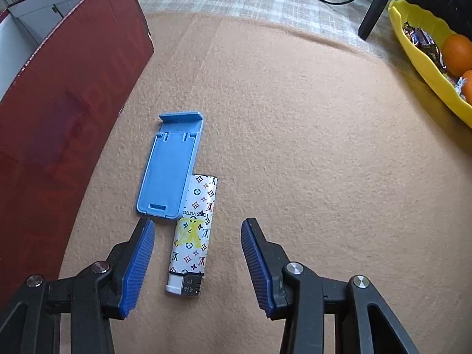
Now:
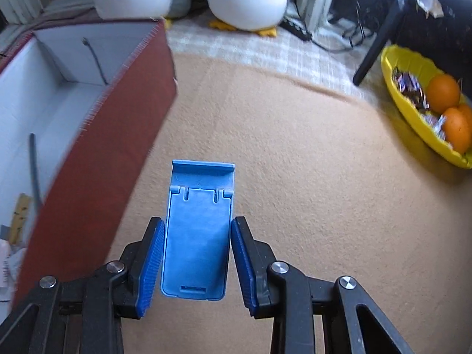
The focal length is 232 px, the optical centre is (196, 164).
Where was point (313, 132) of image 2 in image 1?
[313, 84]
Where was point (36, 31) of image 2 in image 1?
[10, 7]
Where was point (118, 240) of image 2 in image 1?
[82, 212]
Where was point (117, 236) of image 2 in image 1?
[81, 209]
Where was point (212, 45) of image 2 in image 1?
[196, 2]
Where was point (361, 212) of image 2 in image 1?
[376, 180]
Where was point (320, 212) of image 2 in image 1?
[324, 179]
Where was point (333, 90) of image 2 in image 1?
[336, 40]
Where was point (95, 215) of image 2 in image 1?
[45, 182]
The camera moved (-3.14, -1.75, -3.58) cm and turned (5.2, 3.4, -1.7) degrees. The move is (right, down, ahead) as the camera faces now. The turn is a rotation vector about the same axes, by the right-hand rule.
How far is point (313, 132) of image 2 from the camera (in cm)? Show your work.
Same point in image 1: (313, 84)
Lens distortion: too large to triangulate
Depth by eye ≈ 22.9 cm
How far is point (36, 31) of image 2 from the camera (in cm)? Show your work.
Same point in image 1: (10, 7)
Lens distortion: too large to triangulate
Depth by eye ≈ 19.8 cm
